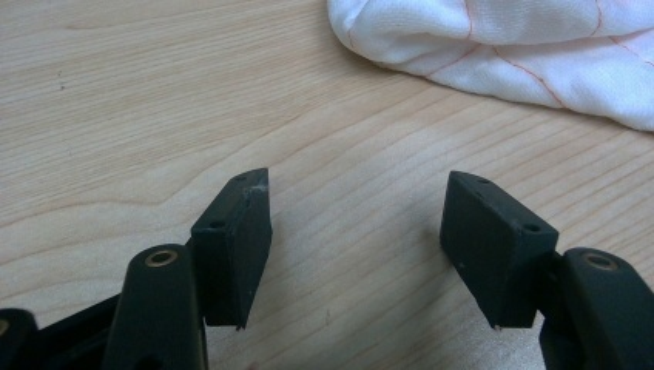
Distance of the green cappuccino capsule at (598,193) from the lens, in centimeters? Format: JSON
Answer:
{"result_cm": null}
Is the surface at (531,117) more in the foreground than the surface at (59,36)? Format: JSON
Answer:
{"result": true}
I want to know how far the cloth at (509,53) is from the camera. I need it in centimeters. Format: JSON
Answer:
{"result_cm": 12.7}
